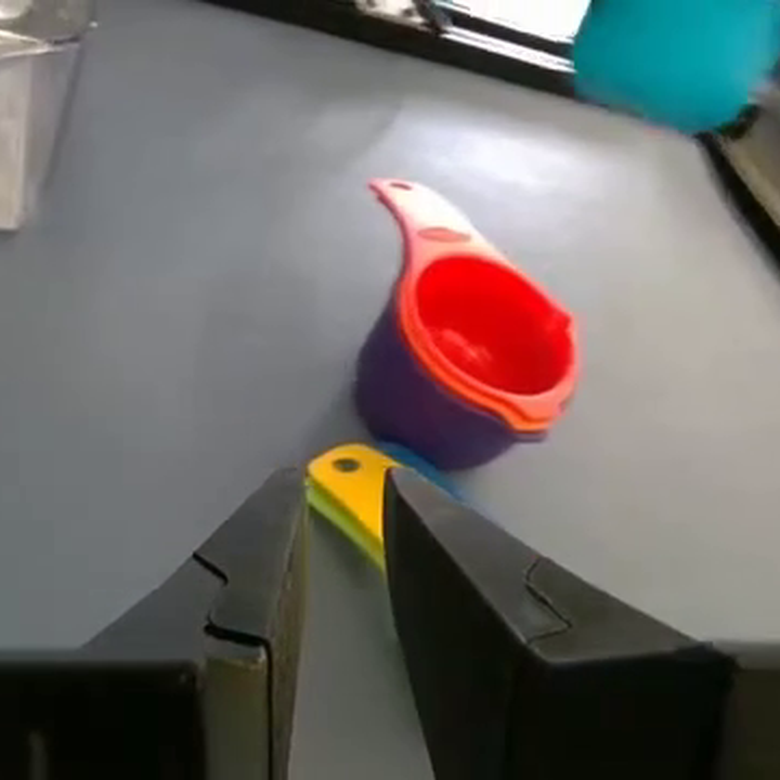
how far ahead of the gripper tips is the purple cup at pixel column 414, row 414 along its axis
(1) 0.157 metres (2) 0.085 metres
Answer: (1) 0.157 metres
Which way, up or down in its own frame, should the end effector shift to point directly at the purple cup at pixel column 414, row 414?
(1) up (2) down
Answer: (2) down
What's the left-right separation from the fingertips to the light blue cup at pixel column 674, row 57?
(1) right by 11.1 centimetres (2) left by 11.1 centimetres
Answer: (1) right by 11.1 centimetres
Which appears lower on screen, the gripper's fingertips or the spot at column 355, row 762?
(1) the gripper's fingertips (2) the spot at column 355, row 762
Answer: (2) the spot at column 355, row 762
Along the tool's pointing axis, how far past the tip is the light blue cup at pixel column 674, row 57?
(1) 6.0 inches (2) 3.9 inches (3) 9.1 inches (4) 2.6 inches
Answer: (1) 6.0 inches
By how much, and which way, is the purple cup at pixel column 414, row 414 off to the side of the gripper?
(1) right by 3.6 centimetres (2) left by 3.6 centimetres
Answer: (1) right by 3.6 centimetres
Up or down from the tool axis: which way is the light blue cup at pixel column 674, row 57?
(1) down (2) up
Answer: (2) up
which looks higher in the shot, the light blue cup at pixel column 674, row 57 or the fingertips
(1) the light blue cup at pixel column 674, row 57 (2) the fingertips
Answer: (1) the light blue cup at pixel column 674, row 57
